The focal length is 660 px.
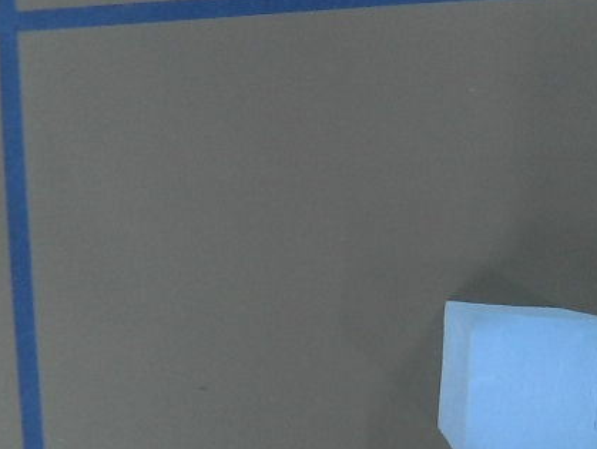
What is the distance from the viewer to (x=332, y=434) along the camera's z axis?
32.4 centimetres

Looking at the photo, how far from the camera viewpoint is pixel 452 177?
12.81 inches

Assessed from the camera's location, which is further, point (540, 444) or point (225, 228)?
point (225, 228)

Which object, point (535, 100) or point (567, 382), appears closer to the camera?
point (567, 382)

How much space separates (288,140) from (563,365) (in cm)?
16.4

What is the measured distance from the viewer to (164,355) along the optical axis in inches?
12.92

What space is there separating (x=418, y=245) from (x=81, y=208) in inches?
6.57

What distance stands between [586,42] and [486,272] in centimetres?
12.4

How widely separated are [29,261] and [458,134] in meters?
0.220

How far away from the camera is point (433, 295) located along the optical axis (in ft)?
1.063

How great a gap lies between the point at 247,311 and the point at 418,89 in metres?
0.138

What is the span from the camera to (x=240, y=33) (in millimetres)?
331

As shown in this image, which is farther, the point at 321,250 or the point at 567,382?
the point at 321,250

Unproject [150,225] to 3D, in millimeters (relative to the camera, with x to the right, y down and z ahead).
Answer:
(-73, 1, 330)

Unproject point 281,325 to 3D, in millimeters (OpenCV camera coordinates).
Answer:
(-8, 50, 326)

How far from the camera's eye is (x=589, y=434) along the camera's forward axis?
0.251m

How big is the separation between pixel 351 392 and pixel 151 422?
10.0cm

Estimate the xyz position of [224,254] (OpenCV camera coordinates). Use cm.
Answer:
(-3.6, 1.5, 32.8)

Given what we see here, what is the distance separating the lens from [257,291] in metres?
0.327

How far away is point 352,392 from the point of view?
0.324m

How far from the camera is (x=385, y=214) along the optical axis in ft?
1.069
